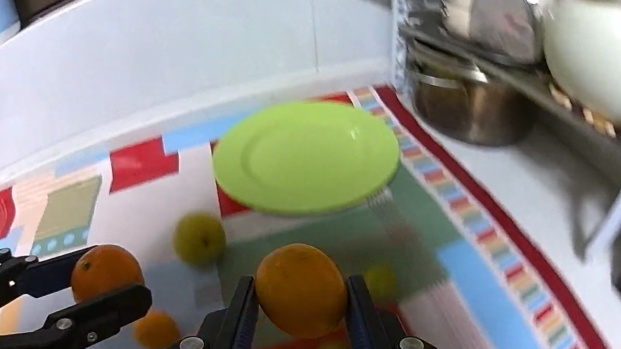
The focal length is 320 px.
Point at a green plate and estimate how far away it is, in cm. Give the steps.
Position in the image: (297, 157)
Endpoints: (213, 158), (398, 158)
Size in pixels = 398 - 213 = 185 px
Real size ≈ 21.6 cm
Distance = focal length * real size / size in pixels = 320 * 21.6 / 185 = 37.4 cm
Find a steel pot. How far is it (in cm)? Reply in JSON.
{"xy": [459, 101], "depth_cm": 35.4}
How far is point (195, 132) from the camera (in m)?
0.440
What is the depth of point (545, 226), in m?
0.275
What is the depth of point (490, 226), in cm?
28.6
